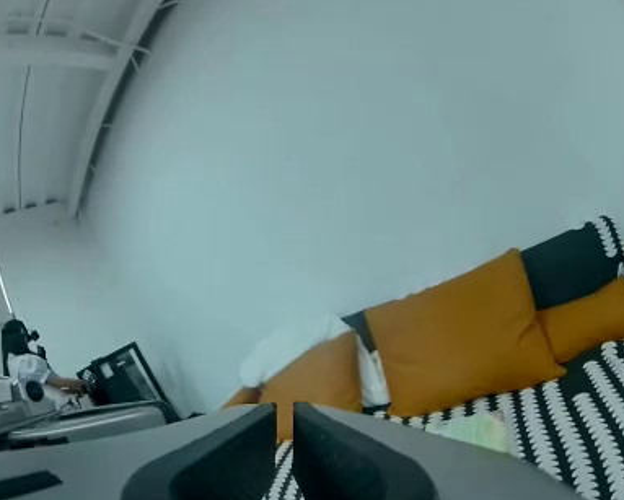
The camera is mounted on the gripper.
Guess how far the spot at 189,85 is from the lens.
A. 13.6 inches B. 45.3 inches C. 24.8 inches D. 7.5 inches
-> B
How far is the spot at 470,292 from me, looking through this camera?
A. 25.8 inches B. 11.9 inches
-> A
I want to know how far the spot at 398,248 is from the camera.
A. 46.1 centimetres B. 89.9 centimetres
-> B
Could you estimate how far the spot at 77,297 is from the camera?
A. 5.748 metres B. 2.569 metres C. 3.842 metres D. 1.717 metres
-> D
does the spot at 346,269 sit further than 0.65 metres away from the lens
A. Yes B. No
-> A
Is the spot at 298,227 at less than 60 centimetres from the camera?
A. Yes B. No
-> B
